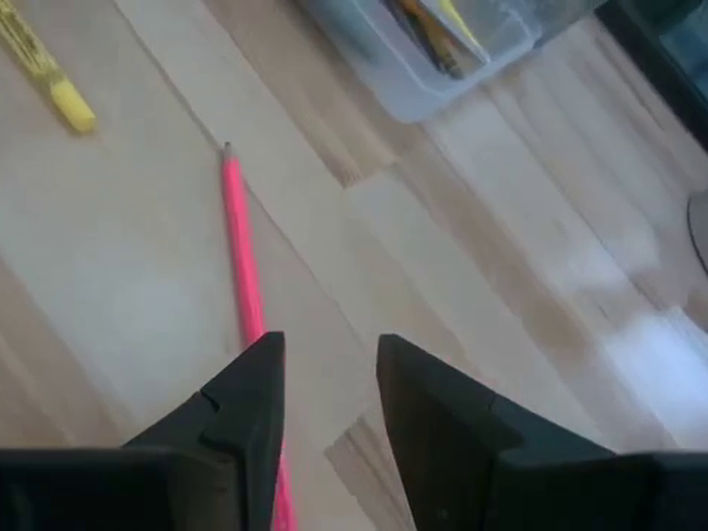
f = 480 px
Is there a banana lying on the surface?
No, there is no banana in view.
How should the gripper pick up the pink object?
Grip gently across its shaft
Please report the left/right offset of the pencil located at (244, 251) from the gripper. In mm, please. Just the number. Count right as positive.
-28
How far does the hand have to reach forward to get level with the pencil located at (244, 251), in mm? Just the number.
84
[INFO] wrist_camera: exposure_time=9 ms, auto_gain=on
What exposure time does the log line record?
9 ms
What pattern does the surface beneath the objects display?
Wood grain in planks
